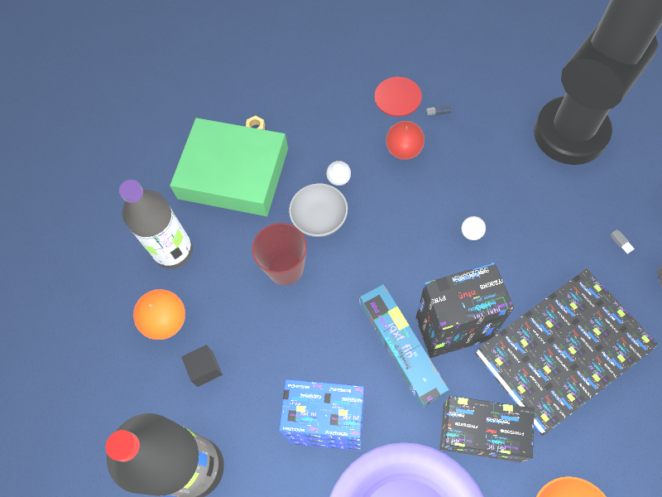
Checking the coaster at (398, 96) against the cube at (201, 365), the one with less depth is the cube.
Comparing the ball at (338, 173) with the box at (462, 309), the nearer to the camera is the box.
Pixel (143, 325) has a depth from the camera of 0.956 meters.
